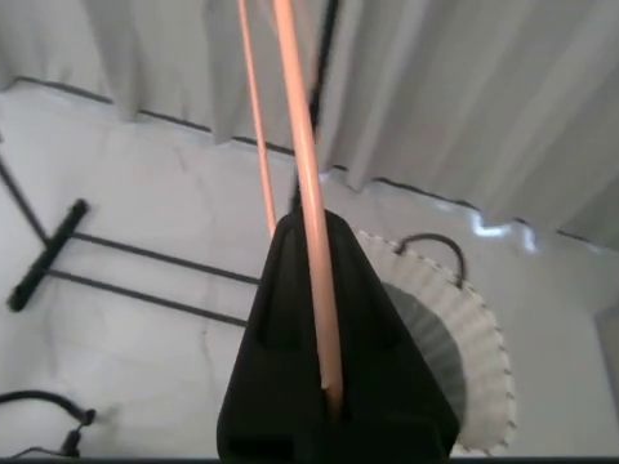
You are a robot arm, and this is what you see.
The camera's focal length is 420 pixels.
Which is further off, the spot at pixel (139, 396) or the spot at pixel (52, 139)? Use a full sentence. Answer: Of the spot at pixel (139, 396) and the spot at pixel (52, 139), the one farther from the camera is the spot at pixel (52, 139).
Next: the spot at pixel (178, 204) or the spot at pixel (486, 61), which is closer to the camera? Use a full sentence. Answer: Weighing the spot at pixel (178, 204) against the spot at pixel (486, 61) for camera distance, the nearer is the spot at pixel (486, 61).
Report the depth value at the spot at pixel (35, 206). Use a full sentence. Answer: The distance from the camera to the spot at pixel (35, 206) is 1.32 m.
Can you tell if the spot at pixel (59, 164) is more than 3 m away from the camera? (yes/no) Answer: No
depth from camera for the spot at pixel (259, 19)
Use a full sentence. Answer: From where the picture was taken, the spot at pixel (259, 19) is about 1.25 m away.
